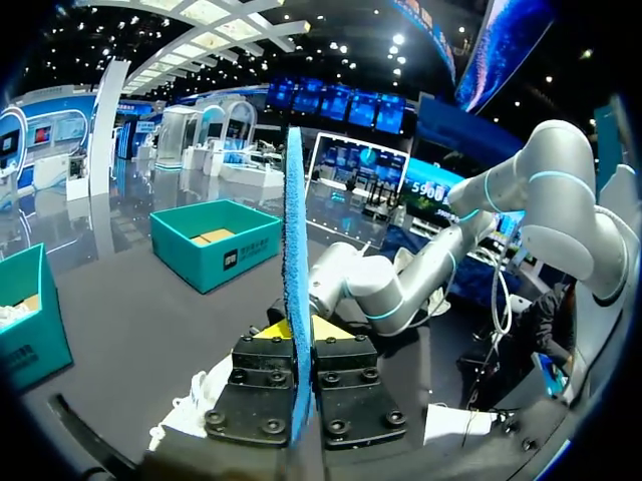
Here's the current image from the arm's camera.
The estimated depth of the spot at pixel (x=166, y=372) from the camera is 0.262 meters.
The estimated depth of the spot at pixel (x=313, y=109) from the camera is 5.545 meters.
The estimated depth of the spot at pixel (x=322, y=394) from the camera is 0.062 meters.
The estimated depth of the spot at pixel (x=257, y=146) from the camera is 5.426 meters.
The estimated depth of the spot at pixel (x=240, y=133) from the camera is 5.224 meters.
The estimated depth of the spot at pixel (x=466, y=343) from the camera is 1.501 meters.
